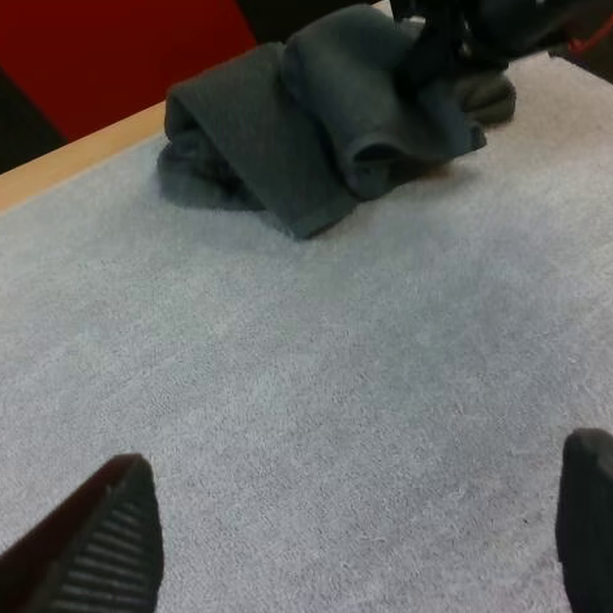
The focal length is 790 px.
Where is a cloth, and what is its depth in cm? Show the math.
Position in the image: (278, 129)
Edge pixels: (291, 39), (367, 199)
Size in the image = sqrt((367 - 291)^2 + (199 - 39)^2) = 177 px
Real size: about 11.6 cm
Depth = focal length * real size / size in the image = 790 * 11.6 / 177 = 51.8 cm
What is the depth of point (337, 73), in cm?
52.1
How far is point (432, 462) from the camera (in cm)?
41.4
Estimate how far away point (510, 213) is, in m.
0.530
